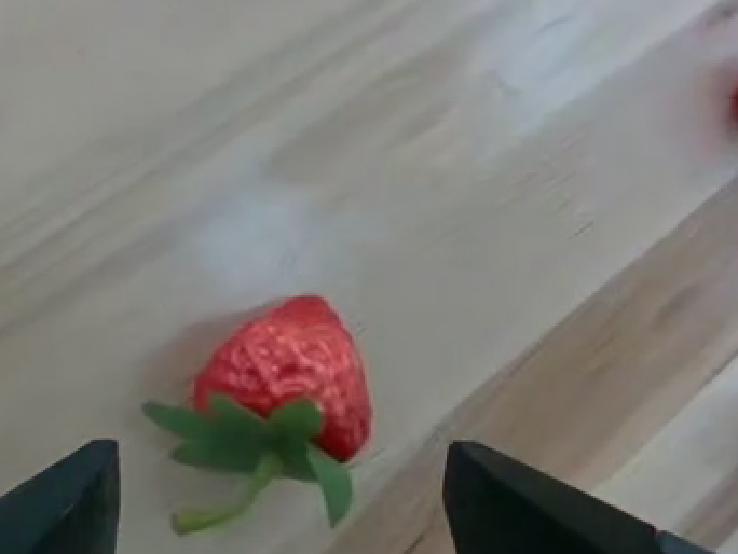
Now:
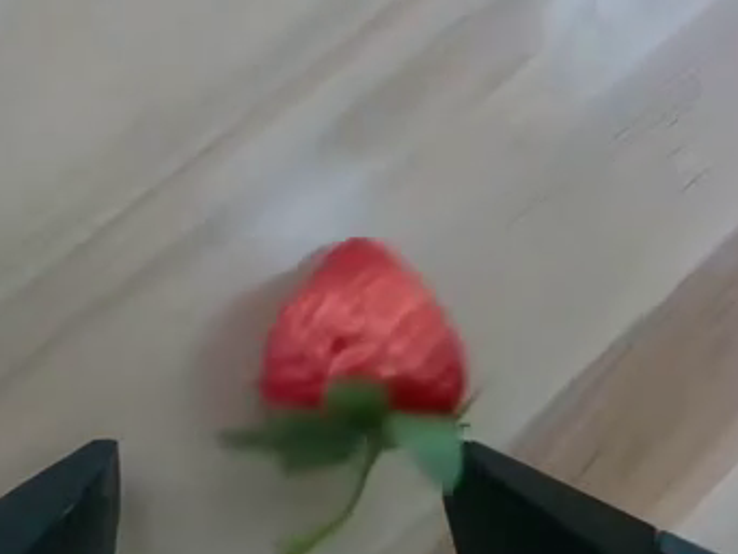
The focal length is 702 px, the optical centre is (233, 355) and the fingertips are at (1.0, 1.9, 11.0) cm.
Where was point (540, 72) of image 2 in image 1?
[455, 127]
